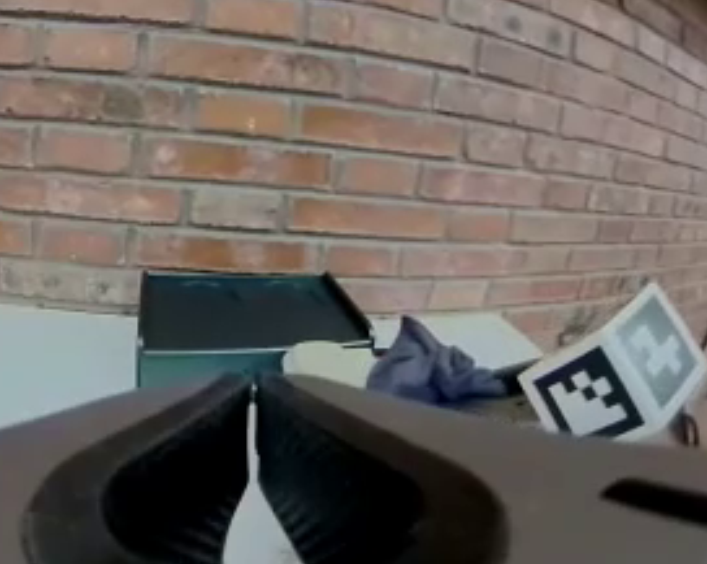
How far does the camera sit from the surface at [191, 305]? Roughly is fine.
around 415 mm

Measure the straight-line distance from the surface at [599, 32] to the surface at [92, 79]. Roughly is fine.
around 763 mm

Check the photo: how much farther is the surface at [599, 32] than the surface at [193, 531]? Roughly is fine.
around 456 mm

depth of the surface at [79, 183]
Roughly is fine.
around 370 mm

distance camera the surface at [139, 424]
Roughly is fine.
around 76 mm

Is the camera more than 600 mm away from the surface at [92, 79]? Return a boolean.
false

